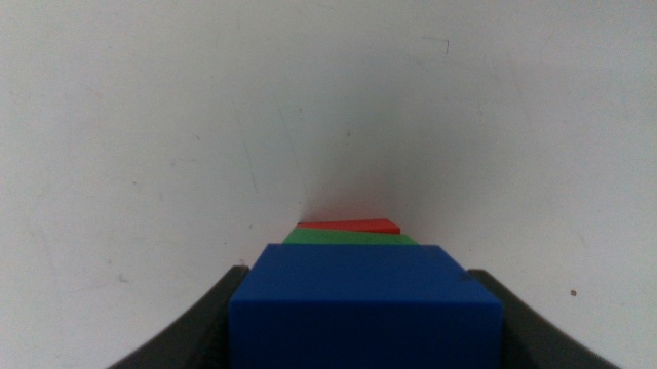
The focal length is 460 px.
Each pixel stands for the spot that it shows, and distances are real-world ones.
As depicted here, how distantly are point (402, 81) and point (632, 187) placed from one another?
14.5cm

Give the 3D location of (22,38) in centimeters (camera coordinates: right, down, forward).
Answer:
(-16.7, -7.9, 25.3)

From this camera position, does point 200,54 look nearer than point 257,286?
No

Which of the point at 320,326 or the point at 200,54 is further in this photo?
the point at 200,54

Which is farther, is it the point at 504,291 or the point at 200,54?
the point at 200,54

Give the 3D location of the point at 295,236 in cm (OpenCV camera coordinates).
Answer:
(-1.7, 2.6, 23.0)

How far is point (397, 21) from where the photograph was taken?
0.27 metres

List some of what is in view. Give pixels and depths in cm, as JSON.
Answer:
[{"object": "blue cube", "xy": [365, 306], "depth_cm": 9.8}]

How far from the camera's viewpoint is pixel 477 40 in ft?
0.88

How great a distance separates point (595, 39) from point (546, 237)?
11.7 cm

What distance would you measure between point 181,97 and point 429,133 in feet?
0.46

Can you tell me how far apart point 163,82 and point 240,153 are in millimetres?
57

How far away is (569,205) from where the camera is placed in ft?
0.87

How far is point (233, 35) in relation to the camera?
258 mm

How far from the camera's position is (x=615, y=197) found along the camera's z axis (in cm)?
26.6

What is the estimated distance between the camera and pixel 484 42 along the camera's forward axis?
268 millimetres

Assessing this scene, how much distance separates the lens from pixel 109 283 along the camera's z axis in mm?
256

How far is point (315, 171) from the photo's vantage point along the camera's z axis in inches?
10.26
